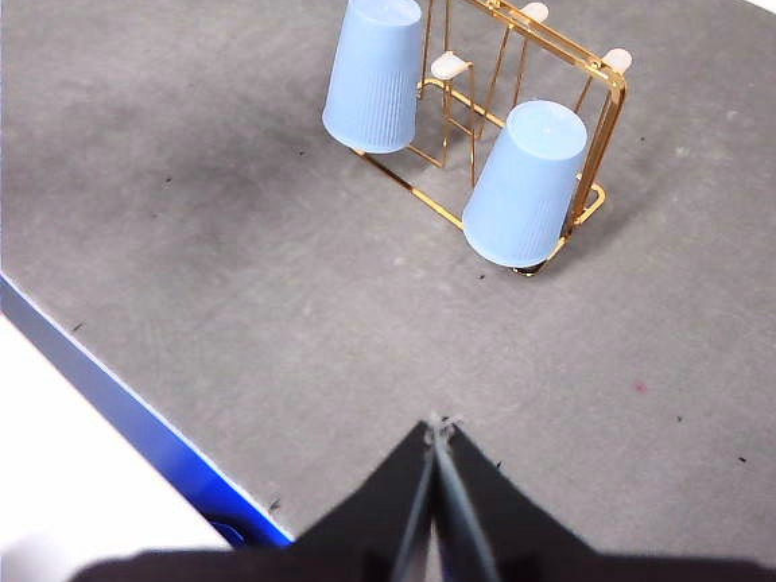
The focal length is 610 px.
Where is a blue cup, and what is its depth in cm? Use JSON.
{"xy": [369, 111], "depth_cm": 46.4}
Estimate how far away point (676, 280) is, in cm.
53.3
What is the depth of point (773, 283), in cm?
53.7
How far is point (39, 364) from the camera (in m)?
0.470
